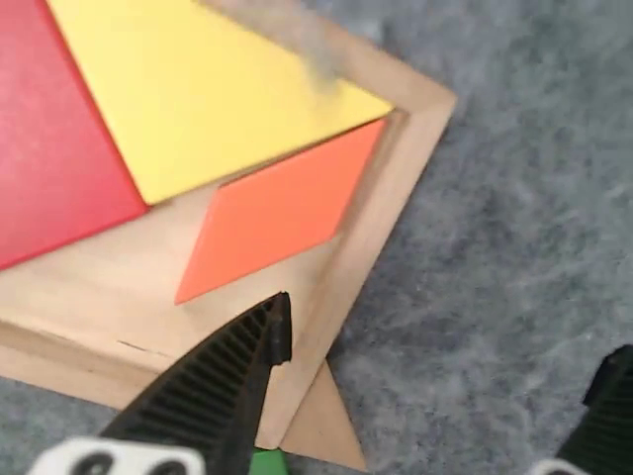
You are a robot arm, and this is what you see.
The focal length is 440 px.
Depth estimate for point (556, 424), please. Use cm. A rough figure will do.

17 cm.

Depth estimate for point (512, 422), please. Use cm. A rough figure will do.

17 cm.

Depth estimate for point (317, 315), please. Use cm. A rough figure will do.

14 cm.

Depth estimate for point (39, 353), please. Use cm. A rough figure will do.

13 cm.

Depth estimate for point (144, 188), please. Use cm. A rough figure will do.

12 cm.

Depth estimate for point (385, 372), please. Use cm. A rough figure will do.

16 cm.

